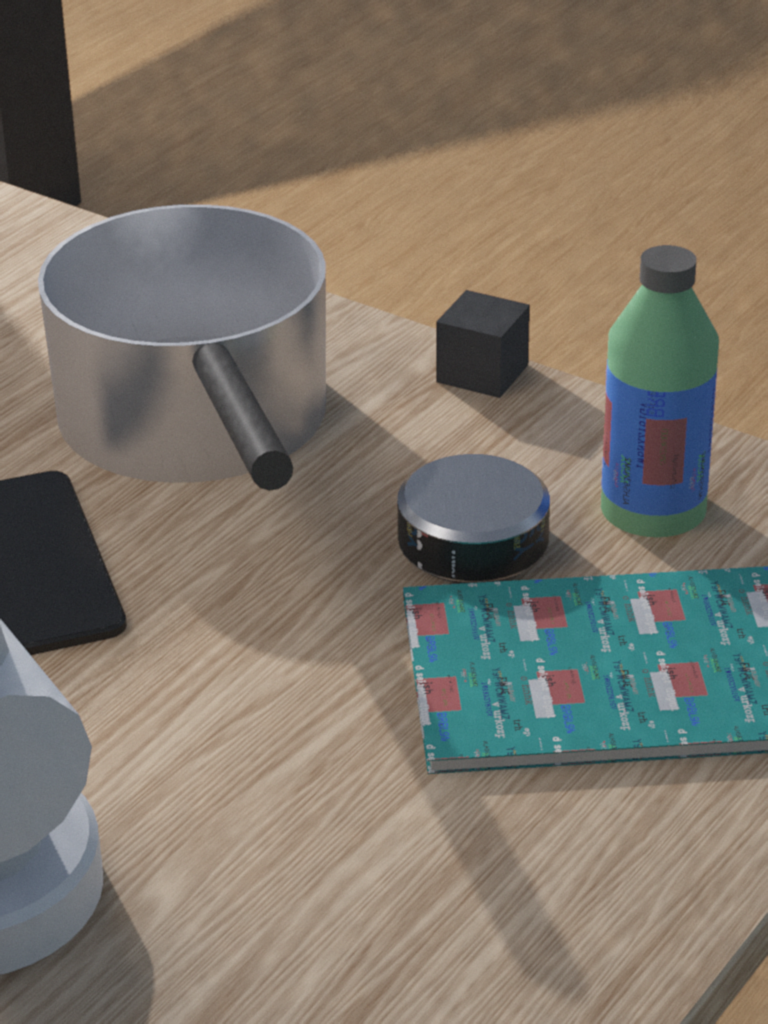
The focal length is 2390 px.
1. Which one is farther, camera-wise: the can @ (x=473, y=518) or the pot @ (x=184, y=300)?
the pot
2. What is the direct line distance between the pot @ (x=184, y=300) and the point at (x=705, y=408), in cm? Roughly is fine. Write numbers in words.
thirty-seven centimetres
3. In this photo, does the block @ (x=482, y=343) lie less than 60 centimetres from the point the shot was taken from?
no
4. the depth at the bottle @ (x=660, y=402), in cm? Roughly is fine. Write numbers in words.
one hundred thirty centimetres
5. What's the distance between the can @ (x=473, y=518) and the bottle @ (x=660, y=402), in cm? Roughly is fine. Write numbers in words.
twelve centimetres
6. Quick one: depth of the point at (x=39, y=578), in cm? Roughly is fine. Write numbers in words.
one hundred thirty-one centimetres
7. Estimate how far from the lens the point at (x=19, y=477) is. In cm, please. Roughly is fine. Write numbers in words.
one hundred thirty-nine centimetres
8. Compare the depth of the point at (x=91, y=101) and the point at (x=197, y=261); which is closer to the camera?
the point at (x=197, y=261)
